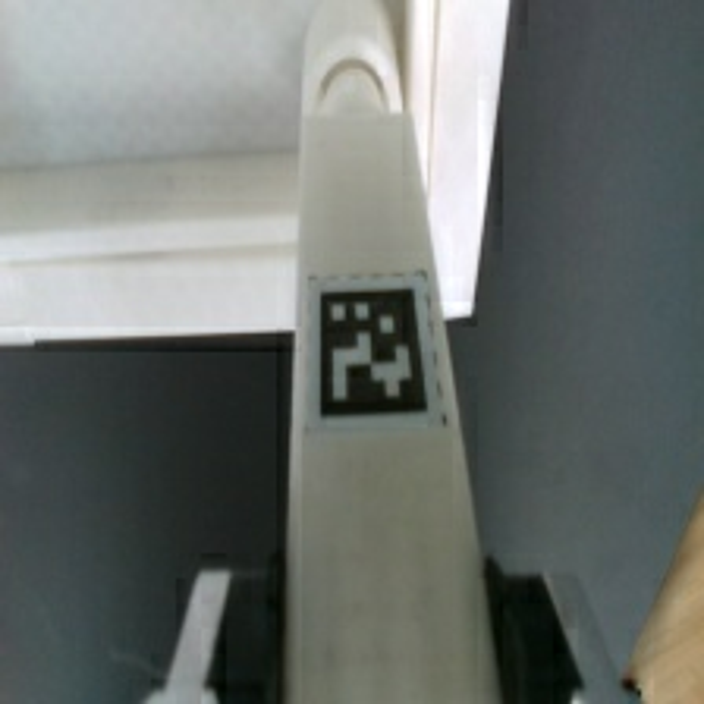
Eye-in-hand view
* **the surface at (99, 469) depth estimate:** 266 millimeters
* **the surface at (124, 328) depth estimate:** 192 millimeters
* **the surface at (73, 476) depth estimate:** 268 millimeters
